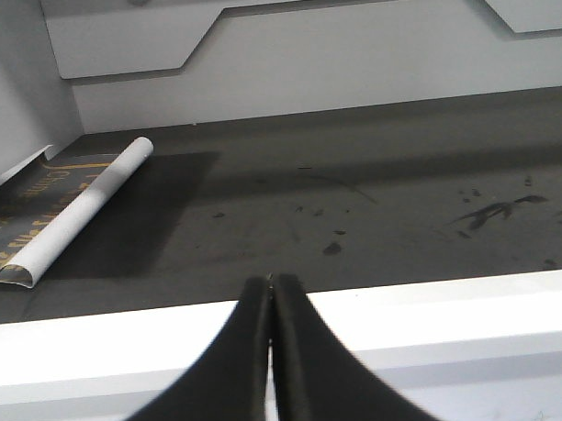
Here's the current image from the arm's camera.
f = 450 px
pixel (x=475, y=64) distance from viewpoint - 1019 mm.
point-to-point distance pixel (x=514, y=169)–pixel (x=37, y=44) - 878 mm.
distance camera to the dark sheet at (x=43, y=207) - 645 mm.
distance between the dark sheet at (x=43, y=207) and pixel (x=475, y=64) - 922 mm.
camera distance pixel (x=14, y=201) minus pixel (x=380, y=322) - 333 mm.
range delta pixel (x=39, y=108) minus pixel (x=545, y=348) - 520 mm.
